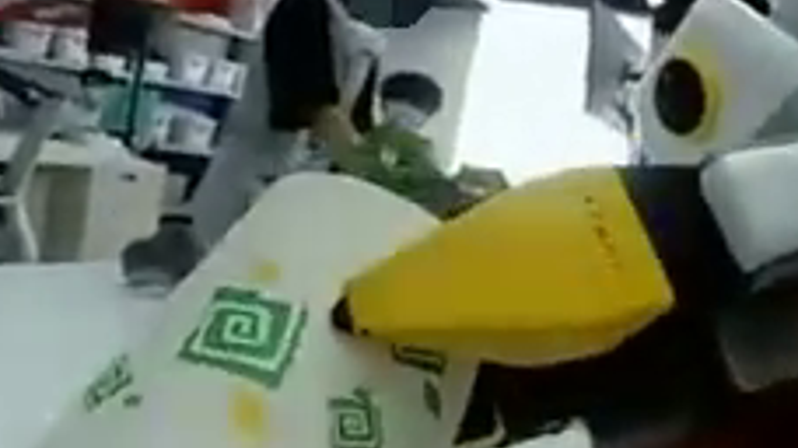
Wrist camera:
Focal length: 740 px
Is the horizontal gap from the green logo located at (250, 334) to the right edge bigger than half the image width? Return JSON.
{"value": "yes"}
Ignoring the half of the frame that the green logo is missing from, which half remains to look at, left or right? Return JSON.
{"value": "left"}
